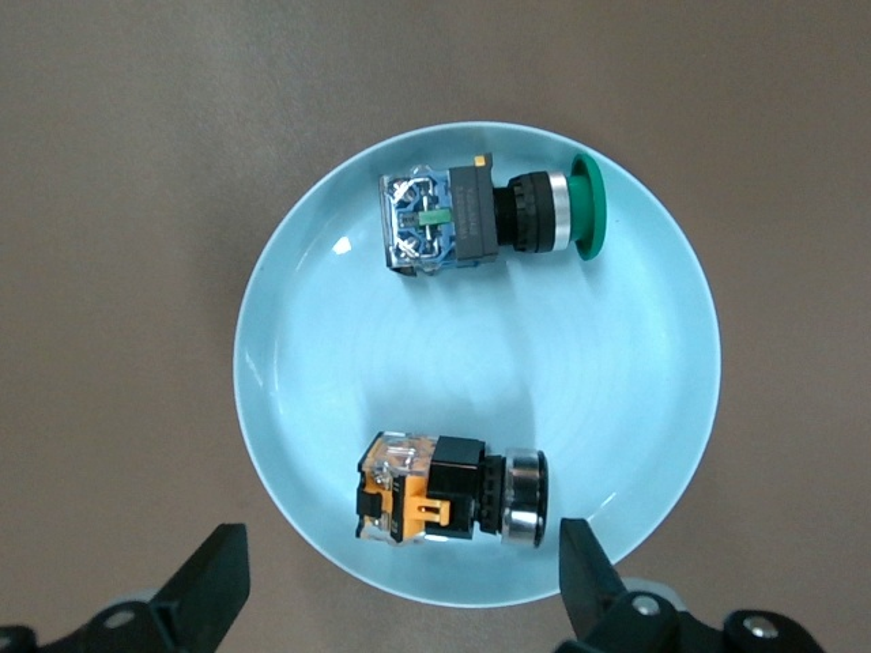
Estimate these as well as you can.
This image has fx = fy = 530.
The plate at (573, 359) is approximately 182 millimeters in width.
